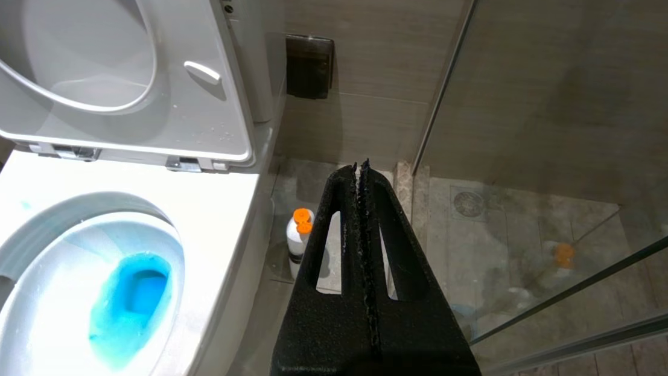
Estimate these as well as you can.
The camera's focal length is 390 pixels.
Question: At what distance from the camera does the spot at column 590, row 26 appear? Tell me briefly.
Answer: The spot at column 590, row 26 sits about 67.6 centimetres away.

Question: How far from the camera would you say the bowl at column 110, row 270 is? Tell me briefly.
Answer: 68.8 centimetres or so.

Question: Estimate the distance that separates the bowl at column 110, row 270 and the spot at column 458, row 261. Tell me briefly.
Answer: Around 77.3 centimetres.

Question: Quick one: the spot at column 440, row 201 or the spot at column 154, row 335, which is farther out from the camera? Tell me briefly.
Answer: That's the spot at column 440, row 201.

